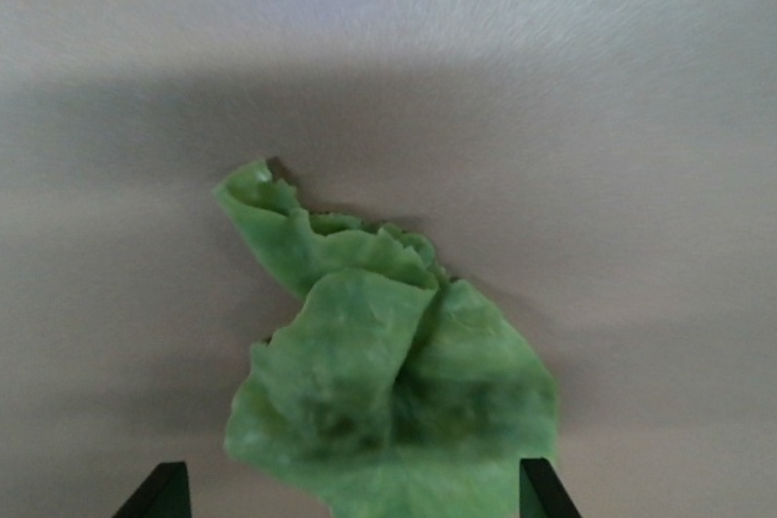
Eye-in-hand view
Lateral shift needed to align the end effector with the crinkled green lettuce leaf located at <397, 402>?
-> Right: 12 mm.
